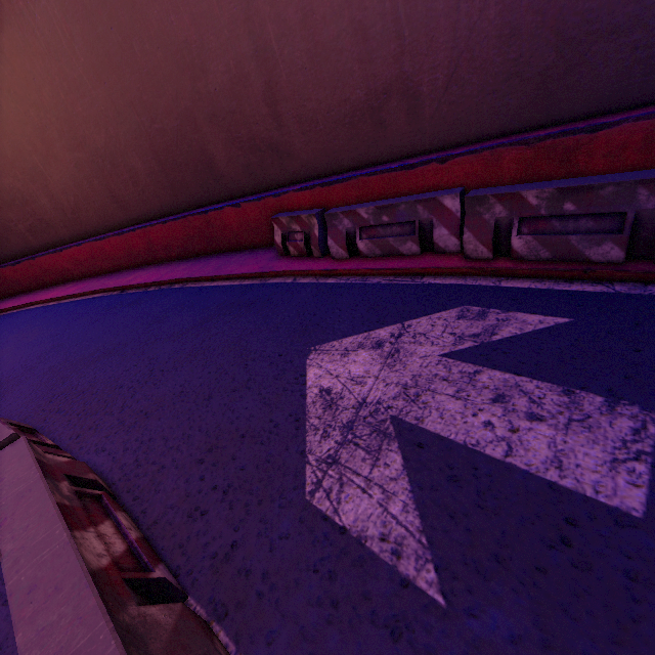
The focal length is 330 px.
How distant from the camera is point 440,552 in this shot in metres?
2.02

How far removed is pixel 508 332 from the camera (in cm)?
352

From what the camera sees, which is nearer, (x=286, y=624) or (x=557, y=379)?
(x=286, y=624)

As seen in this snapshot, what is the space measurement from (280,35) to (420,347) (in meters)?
6.77

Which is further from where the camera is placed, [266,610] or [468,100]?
[468,100]

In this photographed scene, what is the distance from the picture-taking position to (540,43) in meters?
4.57

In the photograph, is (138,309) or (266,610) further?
(138,309)

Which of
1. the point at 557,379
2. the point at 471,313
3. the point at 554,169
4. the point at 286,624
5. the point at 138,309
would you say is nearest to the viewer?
the point at 286,624

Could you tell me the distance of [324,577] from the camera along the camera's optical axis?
6.83 ft

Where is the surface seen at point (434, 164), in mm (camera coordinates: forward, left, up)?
(5691, -1859, 2837)

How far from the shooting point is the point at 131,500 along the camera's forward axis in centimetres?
305

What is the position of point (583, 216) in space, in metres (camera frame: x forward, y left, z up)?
(3.83, -3.00, 1.30)

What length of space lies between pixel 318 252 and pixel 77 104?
8.91m

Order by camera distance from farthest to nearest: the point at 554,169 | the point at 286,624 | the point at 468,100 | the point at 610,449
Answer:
1. the point at 468,100
2. the point at 554,169
3. the point at 610,449
4. the point at 286,624

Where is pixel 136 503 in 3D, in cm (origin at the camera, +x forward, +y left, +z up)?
(301, 175, -161)

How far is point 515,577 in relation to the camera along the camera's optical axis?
182cm

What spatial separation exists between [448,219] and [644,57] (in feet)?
9.40

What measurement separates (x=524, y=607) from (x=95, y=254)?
1452cm

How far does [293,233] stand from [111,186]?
7710mm

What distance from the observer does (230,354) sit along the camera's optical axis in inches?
190

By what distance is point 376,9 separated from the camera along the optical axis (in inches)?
211

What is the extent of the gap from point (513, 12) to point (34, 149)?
1380 cm

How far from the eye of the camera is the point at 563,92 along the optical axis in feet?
15.5
